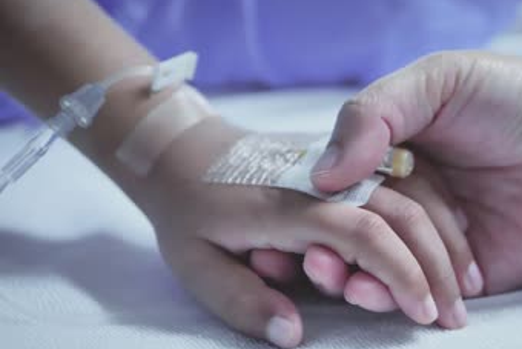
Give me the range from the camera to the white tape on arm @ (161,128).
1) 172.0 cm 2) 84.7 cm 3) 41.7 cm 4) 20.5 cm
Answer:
3) 41.7 cm
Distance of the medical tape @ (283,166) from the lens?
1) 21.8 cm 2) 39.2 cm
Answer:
2) 39.2 cm
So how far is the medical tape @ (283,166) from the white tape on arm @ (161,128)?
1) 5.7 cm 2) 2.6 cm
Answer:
1) 5.7 cm
